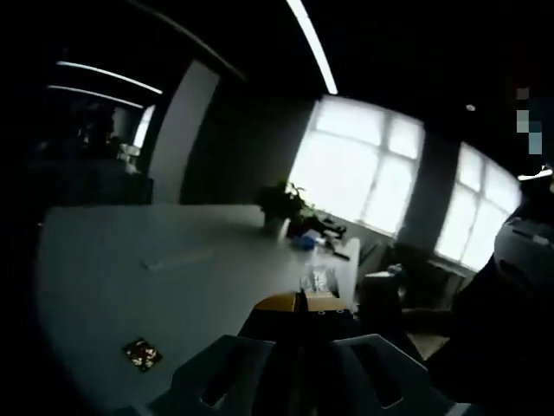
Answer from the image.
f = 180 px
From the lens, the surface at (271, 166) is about 2.60 m away.
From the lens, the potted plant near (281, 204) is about 1.15 m away.
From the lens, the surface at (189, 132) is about 2.23 m away.
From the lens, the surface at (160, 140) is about 1.83 m away.
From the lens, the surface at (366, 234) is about 2.27 m away.
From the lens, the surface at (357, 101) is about 2.23 m away.
